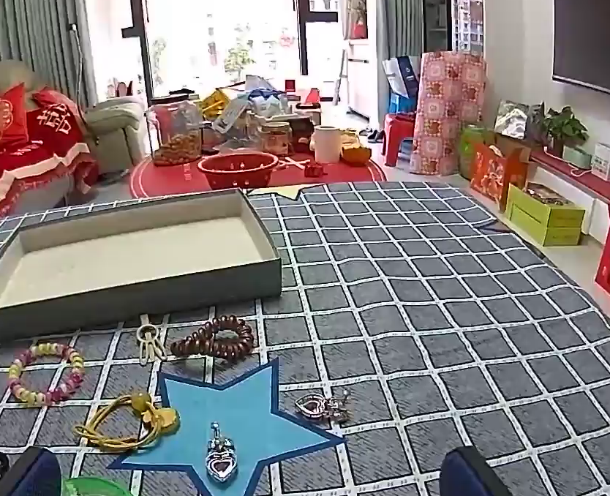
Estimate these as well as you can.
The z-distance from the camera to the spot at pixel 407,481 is 21.9 centimetres.
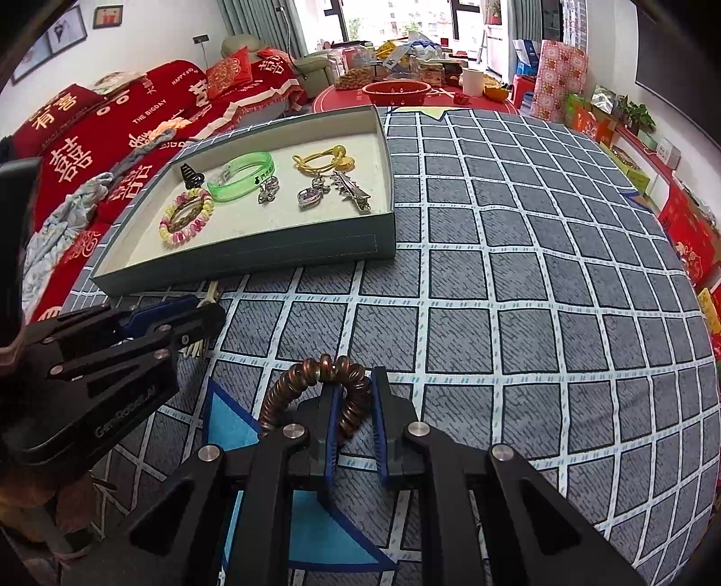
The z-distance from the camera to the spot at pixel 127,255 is 23.3 centimetres.
